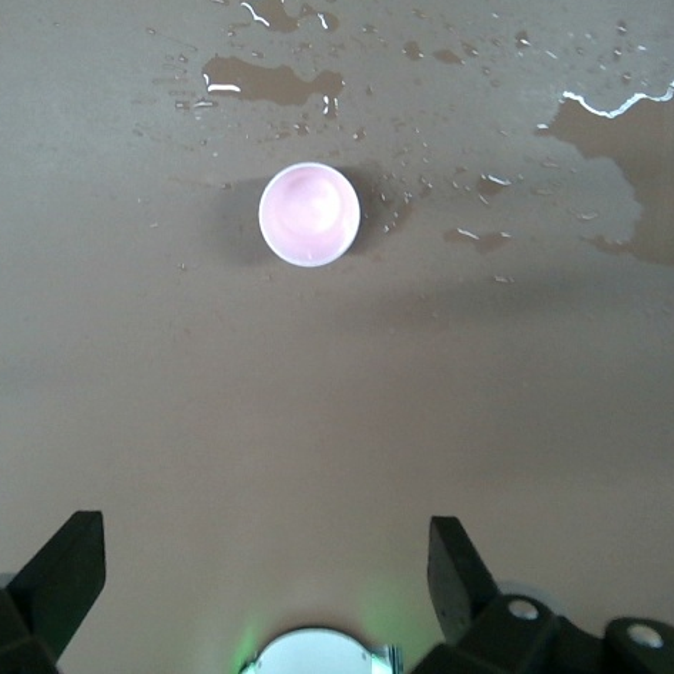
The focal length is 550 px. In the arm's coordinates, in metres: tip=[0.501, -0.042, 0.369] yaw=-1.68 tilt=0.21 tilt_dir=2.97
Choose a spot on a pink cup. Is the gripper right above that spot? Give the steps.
Pink cup: pixel (308, 204)
Where the gripper would land: (295, 287)
Error right in the picture ~ 0.013 m
Error up in the picture ~ 0.079 m
Picture right, in the arm's axes = (cos(yaw), sin(yaw)) = (cos(-1.68), sin(-1.68)) = (-0.109, -0.994)
Picture up, in the arm's axes = (-sin(yaw), cos(yaw)) = (0.994, -0.109)
Move = error right * picture right + error up * picture up = 0.013 * (-0.109, -0.994) + 0.079 * (0.994, -0.109) = (0.077, -0.022) m
Goal = tip + move = (0.501, -0.042) + (0.077, -0.022) = (0.578, -0.064) m
Length of the move = sqrt(0.077**2 + (-0.022)**2) = 0.080 m
Lined up (within 0.02 m)? 0.080 >= 0.02, so no
